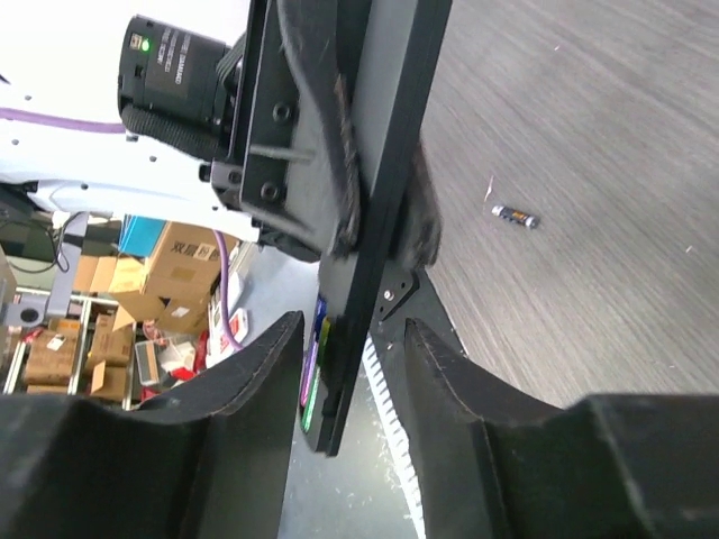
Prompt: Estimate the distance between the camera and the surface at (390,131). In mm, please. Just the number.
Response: 107

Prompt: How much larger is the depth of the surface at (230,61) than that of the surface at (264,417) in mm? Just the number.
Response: 141

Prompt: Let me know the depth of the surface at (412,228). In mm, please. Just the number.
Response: 114

